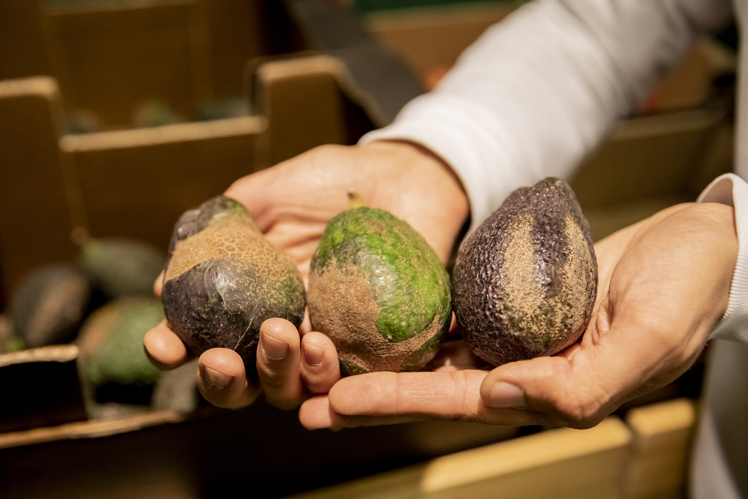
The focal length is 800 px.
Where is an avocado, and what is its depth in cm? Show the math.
Location: (527, 276)
Edges: (493, 365), (561, 181)
Apparent size = √((561 - 493)² + (365 - 181)²) = 196 px
Physical size ≈ 8.7 cm
Depth = focal length × physical size / apparent size = 800 × 8.7 / 196 = 35.5 cm
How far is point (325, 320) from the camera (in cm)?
36.7
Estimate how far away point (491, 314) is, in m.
0.35
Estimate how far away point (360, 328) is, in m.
0.36
